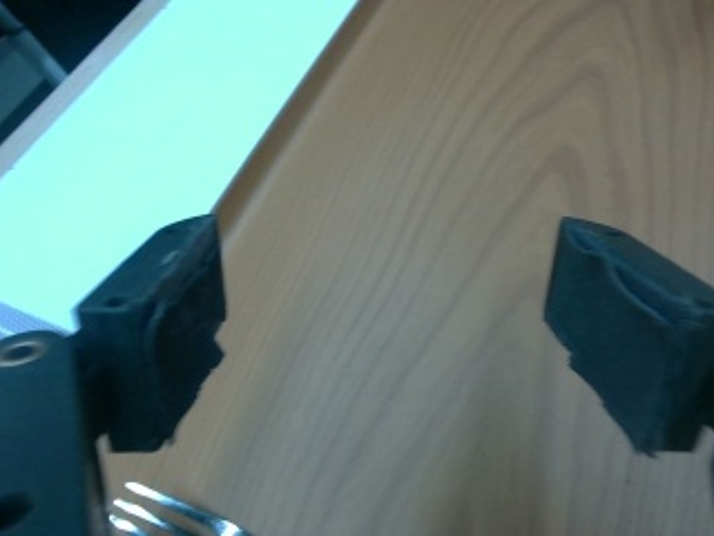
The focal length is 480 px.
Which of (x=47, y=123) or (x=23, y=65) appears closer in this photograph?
(x=47, y=123)

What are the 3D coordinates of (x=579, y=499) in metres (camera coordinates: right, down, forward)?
(0.057, 0.060, 0.124)

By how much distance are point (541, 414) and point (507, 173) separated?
9.6 centimetres

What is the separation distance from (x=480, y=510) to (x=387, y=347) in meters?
0.057

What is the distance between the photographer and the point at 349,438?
15.2 centimetres

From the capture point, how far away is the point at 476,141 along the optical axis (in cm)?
20.7

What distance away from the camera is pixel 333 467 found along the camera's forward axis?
0.148 metres

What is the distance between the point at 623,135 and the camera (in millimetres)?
185

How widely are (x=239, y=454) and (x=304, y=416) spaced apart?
0.025 metres

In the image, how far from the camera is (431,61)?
250 millimetres

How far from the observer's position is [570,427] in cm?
13.4

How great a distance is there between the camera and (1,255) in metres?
0.286

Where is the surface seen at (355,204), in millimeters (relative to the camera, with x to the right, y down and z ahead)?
(-1, -28, 209)

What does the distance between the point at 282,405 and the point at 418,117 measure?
0.145 m

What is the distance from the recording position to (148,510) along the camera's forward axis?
6.22 inches

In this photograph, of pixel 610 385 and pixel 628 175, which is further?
pixel 628 175

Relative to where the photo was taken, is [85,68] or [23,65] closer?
[85,68]

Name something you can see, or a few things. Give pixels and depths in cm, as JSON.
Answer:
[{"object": "metal fork", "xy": [190, 510], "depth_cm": 15.4}]
